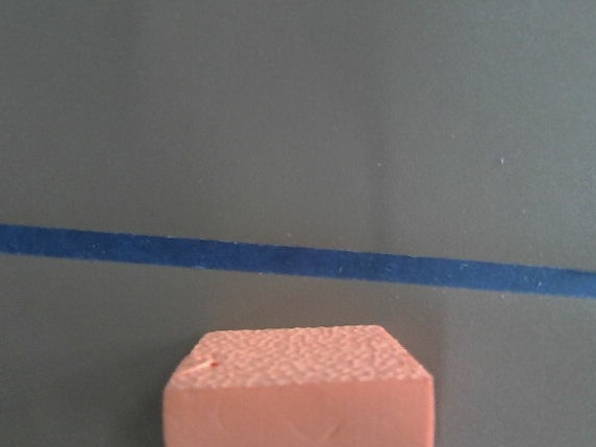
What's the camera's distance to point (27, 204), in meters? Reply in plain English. From the lens, point (27, 204) is about 0.162 meters away.
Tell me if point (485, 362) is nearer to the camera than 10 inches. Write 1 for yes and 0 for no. 1
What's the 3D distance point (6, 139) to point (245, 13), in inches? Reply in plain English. A straight line from point (6, 139) to point (245, 13) would be 3.6 inches long.
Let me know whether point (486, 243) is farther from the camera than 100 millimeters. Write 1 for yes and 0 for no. 1
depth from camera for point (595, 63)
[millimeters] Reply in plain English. In camera coordinates, point (595, 63) has a depth of 167 millimeters.
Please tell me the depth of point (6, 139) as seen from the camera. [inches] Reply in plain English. Measured from the camera, point (6, 139) is 6.4 inches away.
